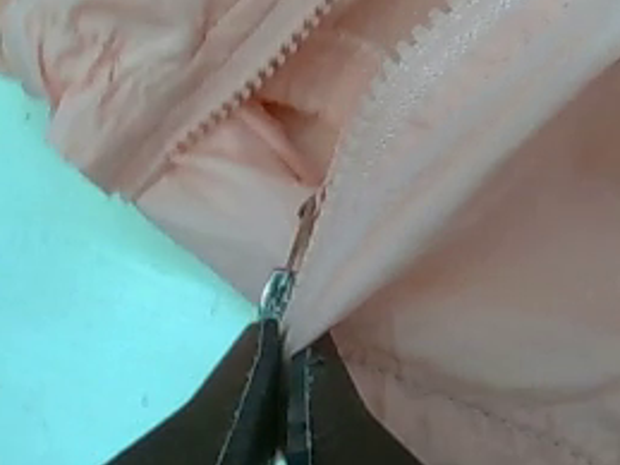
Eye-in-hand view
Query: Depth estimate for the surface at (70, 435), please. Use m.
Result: roughly 0.261 metres
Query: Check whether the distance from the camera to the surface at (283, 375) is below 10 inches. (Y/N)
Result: Y
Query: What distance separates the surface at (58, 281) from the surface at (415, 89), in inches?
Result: roughly 5.6 inches
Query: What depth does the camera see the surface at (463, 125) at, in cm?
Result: roughly 15.1 centimetres
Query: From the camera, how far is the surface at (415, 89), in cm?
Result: roughly 15.6 centimetres
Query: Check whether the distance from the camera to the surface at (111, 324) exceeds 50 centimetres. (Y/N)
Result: N
